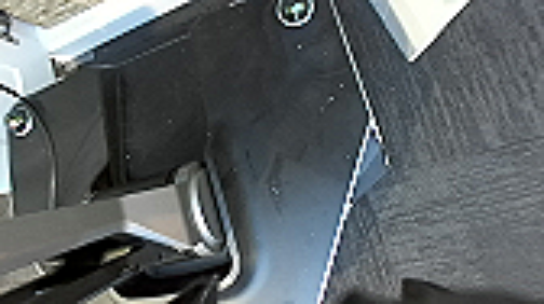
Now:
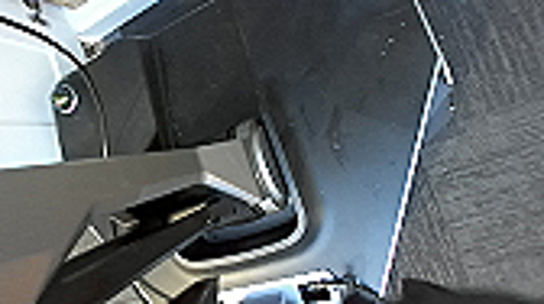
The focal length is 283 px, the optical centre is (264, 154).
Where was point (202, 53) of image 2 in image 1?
[162, 89]
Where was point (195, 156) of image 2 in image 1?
[119, 206]
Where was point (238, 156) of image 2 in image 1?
[169, 203]
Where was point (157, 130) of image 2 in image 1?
[108, 162]
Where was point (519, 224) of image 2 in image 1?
[457, 271]
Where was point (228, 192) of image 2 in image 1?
[155, 240]
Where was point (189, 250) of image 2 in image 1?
[125, 286]
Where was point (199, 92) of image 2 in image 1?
[155, 126]
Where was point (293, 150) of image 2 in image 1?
[233, 194]
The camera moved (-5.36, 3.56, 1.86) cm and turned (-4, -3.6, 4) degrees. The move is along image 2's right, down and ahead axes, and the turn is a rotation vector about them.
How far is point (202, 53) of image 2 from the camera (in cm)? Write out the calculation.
Same point in image 1: (162, 89)
Lens distortion: small
Corrected for the turn = (162, 89) rotated by (4, 3.6, -4) degrees = (175, 76)
Disparity in x = 175 - 202 = -27 px
Pixels from centre = 175 - 264 = -89 px
Depth = (focal length × move right - pixels from centre × move ahead) / disparity = (283 × (-5.36) - (-89) × 1.86) / (-27) = (-1516.88 - (-165.54)) / (-27) = -1351.34 / (-27) = 50.0 cm
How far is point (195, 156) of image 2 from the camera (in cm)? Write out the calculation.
Same point in image 1: (119, 206)
Lens distortion: small
Corrected for the turn = (119, 206) rotated by (4, 3.6, -4) degrees = (145, 194)
Disparity in x = 145 - 195 = -50 px
Pixels from centre = 145 - 264 = -119 px
Depth = (focal length × move right - pixels from centre × move ahead) / disparity = (283 × (-5.36) - (-119) × 1.86) / (-50) = (-1516.88 - (-221.34)) / (-50) = -1295.54 / (-50) = 25.9 cm
